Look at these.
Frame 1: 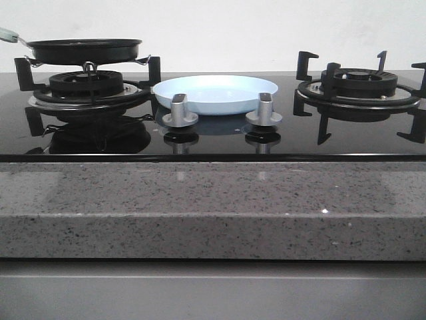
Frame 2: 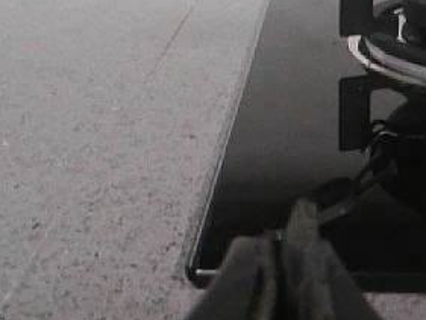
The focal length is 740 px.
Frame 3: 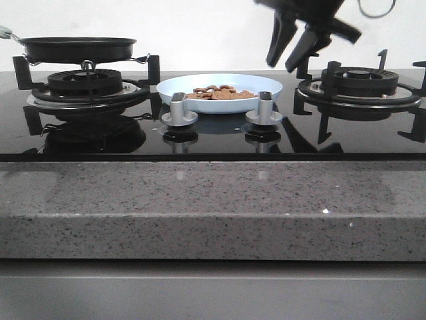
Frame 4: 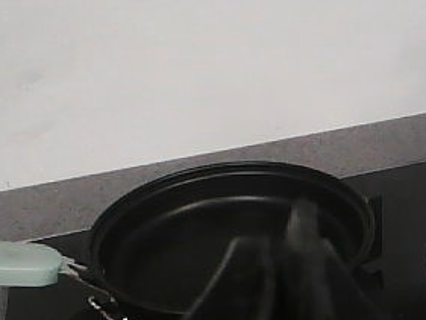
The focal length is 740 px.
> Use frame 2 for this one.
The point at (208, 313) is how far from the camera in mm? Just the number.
94
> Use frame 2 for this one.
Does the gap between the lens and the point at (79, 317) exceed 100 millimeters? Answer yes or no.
yes
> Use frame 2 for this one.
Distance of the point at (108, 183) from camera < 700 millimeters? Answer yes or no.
yes
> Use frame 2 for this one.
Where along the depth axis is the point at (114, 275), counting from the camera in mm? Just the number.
269
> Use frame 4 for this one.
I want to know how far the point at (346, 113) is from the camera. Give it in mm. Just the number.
733
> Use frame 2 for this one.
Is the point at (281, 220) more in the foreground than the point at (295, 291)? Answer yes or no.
no
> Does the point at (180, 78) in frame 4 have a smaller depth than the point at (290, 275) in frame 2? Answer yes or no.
no
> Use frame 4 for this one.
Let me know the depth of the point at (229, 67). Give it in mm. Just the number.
685
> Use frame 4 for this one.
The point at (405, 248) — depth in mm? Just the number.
547
